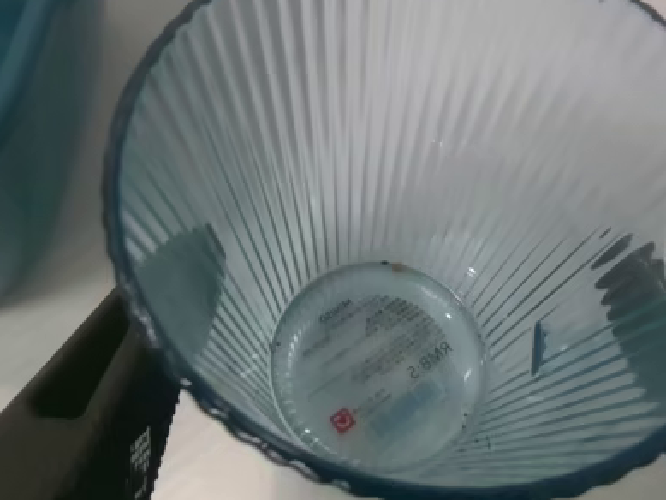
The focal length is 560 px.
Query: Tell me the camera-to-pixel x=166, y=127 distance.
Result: 100mm
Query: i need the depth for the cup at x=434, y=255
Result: 157mm
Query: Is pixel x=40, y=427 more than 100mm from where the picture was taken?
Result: No
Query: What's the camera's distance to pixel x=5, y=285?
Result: 169mm
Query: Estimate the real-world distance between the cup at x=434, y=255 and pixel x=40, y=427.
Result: 109mm
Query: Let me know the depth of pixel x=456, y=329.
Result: 155mm
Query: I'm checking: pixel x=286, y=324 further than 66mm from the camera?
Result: Yes
